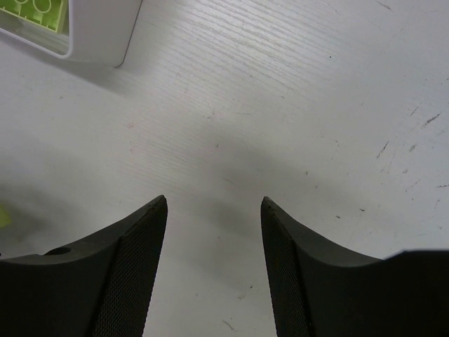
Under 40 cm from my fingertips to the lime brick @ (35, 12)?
Yes.
